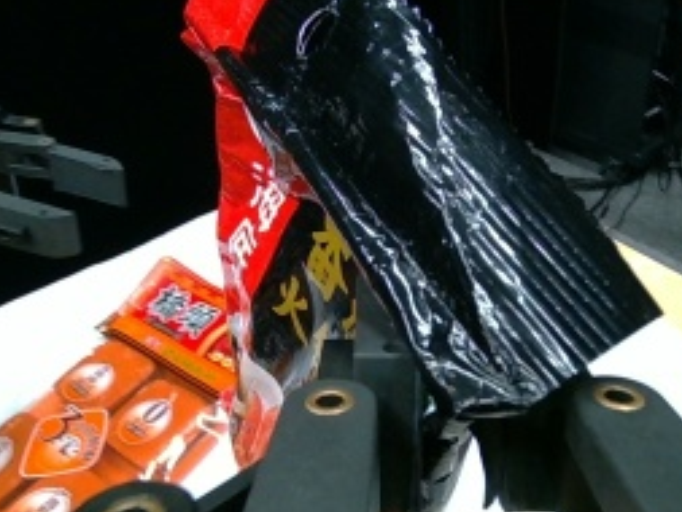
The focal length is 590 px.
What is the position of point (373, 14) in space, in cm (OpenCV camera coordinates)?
(0.5, -3.7, 9.0)

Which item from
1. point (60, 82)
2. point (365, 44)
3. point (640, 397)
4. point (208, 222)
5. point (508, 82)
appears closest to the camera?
point (640, 397)

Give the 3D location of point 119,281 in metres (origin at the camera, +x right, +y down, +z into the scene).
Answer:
(-0.204, 0.024, 0.561)

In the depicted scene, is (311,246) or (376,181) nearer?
(376,181)

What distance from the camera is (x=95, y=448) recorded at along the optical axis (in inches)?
15.64

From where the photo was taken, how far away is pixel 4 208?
10.49 inches

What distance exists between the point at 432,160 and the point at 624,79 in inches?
64.51

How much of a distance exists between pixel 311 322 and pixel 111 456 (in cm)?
31.0

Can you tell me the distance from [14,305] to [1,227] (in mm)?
327

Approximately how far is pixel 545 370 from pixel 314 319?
7.6 centimetres

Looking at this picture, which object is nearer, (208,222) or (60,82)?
(208,222)

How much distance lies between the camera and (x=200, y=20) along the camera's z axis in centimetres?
13.4

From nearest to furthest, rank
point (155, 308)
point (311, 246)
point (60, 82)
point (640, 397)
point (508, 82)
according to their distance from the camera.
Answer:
1. point (640, 397)
2. point (311, 246)
3. point (155, 308)
4. point (60, 82)
5. point (508, 82)

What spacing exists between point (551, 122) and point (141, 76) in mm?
1074

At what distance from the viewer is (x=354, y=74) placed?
0.295ft

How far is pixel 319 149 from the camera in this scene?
0.091 m

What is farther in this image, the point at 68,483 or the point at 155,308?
the point at 155,308

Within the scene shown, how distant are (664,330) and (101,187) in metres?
0.394

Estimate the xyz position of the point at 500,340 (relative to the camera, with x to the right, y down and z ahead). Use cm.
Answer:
(2.0, 1.1, 7.1)

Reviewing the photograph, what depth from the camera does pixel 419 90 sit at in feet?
0.276

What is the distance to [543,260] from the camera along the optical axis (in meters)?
0.075

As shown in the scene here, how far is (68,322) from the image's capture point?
0.527m

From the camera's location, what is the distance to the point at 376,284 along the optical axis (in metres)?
0.079
